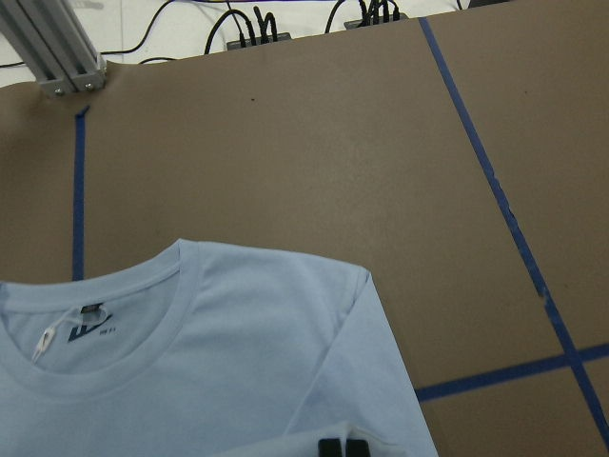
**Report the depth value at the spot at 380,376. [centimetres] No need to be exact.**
~35 cm.

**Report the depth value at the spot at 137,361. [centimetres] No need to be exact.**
~36 cm.

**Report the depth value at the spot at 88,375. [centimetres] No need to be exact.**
~36 cm.

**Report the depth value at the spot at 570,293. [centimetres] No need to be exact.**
~38 cm.

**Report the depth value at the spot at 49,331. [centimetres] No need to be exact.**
~37 cm.

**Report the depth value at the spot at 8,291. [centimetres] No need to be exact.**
~39 cm.

